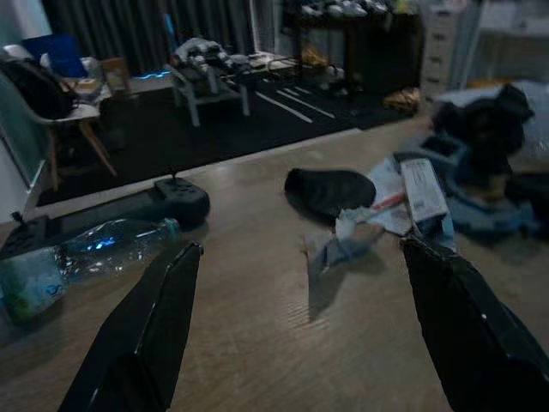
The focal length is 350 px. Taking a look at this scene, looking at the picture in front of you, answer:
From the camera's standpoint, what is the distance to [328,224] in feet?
1.246

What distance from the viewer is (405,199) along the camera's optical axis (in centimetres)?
39.4

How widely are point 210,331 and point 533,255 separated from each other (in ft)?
0.957

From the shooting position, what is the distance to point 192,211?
1.222 feet

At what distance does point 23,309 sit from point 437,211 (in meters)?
0.346

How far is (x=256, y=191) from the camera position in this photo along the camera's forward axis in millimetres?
450

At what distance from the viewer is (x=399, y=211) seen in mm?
383

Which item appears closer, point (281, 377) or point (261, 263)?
point (281, 377)

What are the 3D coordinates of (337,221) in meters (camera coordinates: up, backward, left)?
(-0.014, -0.347, -0.059)

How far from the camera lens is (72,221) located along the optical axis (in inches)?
14.55

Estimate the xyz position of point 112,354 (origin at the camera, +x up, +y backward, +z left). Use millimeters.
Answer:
(-27, -63, 30)

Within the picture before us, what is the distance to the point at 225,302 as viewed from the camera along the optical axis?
29.3cm

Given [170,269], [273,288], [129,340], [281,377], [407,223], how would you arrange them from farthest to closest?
[407,223], [273,288], [281,377], [170,269], [129,340]

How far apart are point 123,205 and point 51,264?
12.2 cm

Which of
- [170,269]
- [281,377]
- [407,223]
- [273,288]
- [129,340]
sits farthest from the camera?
[407,223]

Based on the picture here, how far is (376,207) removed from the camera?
0.388 metres

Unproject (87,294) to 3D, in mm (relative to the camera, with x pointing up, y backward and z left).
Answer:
(-79, -312, 170)

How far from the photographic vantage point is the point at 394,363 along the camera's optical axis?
0.235 metres

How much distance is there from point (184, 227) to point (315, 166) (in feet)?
0.695

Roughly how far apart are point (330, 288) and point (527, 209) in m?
0.198

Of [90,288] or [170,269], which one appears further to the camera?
[90,288]

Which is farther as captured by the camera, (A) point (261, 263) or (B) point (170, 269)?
(A) point (261, 263)

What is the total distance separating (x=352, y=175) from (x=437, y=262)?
0.367m
